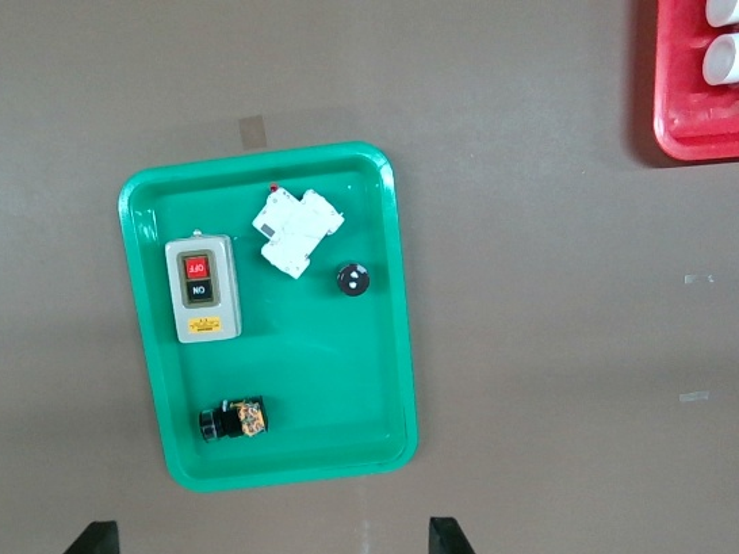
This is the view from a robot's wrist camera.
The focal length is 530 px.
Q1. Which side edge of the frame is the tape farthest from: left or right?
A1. right

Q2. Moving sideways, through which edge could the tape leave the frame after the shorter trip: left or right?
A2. left

